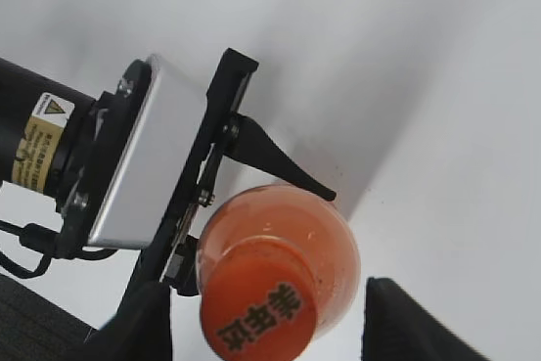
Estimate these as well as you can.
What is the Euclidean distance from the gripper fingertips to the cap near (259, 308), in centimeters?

0.8 cm

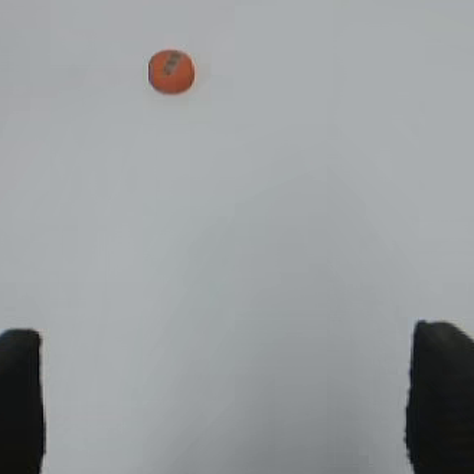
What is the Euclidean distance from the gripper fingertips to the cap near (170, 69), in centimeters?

35.3 cm

